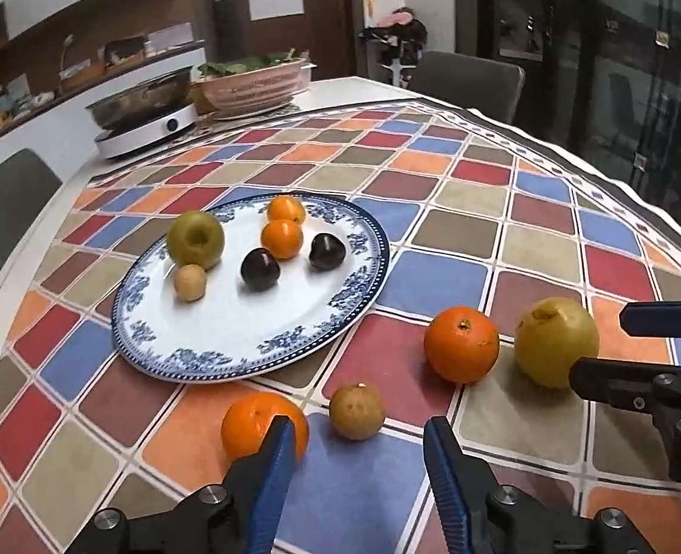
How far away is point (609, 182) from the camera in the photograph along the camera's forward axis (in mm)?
398

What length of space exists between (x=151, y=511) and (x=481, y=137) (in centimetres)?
59.8

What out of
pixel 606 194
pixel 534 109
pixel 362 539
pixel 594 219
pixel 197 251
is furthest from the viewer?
pixel 534 109

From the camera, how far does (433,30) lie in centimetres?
176.2

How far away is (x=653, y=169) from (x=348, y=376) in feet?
4.636

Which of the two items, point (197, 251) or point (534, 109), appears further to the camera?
point (534, 109)

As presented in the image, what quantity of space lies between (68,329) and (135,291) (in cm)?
8.0

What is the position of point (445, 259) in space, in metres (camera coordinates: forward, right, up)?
(0.273, 0.080, 0.015)

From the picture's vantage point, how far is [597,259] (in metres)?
0.265

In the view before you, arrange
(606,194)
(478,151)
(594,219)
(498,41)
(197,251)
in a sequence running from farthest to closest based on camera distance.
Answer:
(498,41) → (478,151) → (606,194) → (594,219) → (197,251)

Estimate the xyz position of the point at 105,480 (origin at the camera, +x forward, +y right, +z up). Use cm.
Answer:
(15.3, -13.5, -10.7)

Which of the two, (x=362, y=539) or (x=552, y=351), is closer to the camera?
(x=362, y=539)

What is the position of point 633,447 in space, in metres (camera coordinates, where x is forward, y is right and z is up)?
(0.136, 0.159, -0.085)

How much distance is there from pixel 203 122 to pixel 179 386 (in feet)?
2.527

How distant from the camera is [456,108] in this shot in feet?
2.236

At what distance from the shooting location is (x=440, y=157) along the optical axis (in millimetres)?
446

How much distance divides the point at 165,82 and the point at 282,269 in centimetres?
59.5

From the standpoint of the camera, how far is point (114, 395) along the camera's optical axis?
20.0 cm

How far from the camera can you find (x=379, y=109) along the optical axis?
684 millimetres

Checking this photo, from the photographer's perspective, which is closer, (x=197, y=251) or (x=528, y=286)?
(x=528, y=286)

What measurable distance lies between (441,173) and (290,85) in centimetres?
49.4

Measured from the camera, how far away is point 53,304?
29.2 cm

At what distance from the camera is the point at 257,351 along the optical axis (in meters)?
0.205
